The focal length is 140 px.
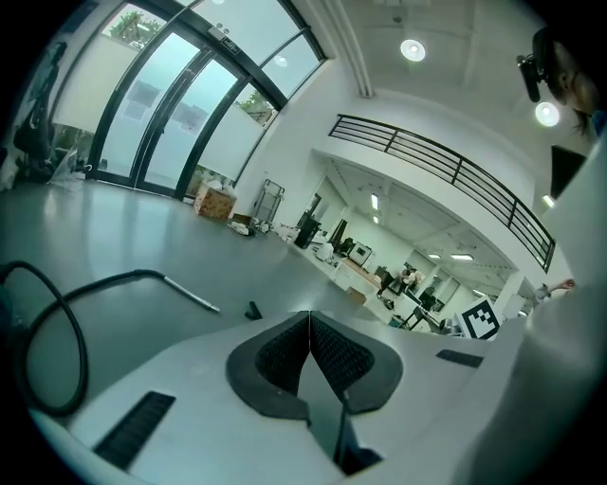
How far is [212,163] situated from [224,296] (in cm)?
244.4

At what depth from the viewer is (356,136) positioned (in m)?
2.90

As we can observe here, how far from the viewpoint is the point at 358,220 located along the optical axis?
24.441ft

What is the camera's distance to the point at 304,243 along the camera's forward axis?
192.64 inches

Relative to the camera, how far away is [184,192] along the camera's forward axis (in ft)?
6.67

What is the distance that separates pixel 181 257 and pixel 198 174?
1.85 meters

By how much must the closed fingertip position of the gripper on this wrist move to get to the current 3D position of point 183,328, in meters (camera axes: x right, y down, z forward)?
(-0.758, 0.476, 0.524)

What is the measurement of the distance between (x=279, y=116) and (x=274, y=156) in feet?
2.80

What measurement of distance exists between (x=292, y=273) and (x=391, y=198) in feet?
11.76

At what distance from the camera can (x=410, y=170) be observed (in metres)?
2.19

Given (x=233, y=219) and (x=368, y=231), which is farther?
(x=368, y=231)

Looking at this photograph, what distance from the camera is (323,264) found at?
4669 mm

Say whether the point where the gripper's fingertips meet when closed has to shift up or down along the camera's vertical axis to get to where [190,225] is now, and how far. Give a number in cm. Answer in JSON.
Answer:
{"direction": "up", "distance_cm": 27.4}

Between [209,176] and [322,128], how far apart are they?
116.14 inches

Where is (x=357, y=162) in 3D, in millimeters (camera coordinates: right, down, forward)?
(1075, -1692, 2721)

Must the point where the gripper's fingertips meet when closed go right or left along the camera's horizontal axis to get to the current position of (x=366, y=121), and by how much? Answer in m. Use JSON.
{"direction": "right", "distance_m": 1.465}

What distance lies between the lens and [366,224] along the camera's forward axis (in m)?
7.27

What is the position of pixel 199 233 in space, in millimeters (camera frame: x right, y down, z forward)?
(-1419, -113, 1650)

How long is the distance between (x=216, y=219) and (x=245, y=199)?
0.78 meters

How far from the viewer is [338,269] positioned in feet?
10.05

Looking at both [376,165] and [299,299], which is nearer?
[299,299]

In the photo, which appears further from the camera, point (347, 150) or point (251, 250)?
point (347, 150)

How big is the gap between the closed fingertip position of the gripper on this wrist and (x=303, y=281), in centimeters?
213.2

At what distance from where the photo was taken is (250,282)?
56.77 inches

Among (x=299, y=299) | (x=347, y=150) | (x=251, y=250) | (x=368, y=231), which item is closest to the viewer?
(x=299, y=299)

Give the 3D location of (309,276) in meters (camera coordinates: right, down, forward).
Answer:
(0.058, 0.605, 2.481)

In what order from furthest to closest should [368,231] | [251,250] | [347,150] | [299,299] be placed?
1. [368,231]
2. [347,150]
3. [251,250]
4. [299,299]
